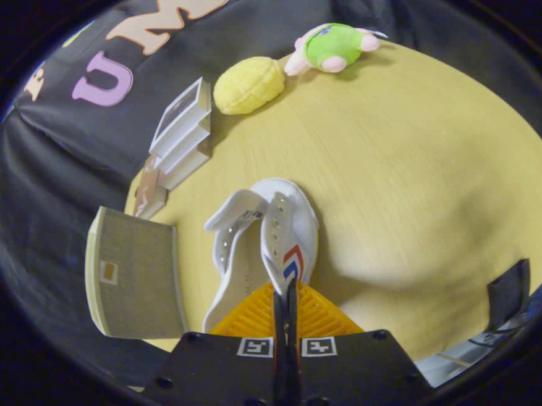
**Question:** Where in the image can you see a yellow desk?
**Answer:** [413, 161]

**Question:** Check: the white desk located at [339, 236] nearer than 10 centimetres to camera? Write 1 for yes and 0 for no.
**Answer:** I don't see any white desk in this image.

